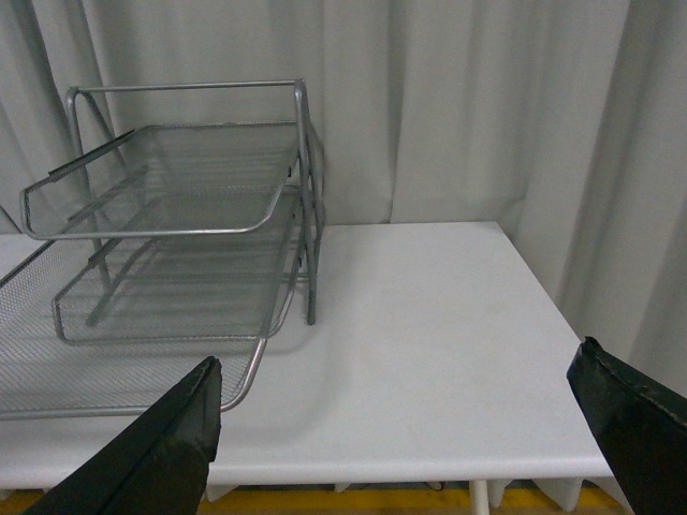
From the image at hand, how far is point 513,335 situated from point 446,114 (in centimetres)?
34.1

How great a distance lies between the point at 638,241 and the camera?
2.188 feet

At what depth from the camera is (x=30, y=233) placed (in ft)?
1.298

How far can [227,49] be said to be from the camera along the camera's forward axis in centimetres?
58.6

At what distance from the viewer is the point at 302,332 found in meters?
0.509

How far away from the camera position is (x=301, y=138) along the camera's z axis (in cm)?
50.3

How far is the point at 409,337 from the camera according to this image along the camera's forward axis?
19.52 inches

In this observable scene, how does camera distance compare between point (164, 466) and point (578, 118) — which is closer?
point (164, 466)

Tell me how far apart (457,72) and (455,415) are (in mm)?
468

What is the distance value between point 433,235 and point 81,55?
1.880ft

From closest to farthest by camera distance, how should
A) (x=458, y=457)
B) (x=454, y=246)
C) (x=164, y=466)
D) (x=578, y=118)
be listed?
(x=164, y=466) → (x=458, y=457) → (x=578, y=118) → (x=454, y=246)

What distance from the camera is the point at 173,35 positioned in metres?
0.583

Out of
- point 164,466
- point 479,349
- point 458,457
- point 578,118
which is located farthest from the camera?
point 578,118

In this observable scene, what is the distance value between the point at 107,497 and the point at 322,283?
53.3 cm

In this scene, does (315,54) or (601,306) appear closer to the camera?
(315,54)

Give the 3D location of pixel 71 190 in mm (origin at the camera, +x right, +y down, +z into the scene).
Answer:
(-319, -85, 496)

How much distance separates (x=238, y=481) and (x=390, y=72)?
544mm

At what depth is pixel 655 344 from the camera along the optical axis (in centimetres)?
74.6

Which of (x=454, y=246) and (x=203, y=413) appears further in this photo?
(x=454, y=246)

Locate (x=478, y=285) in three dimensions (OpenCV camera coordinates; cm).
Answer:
(18.3, 3.1, 58.2)

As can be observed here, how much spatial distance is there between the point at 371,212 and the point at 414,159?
11.6 cm

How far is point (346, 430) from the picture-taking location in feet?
1.277

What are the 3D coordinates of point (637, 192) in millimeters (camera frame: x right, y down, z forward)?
(454, -109, 656)
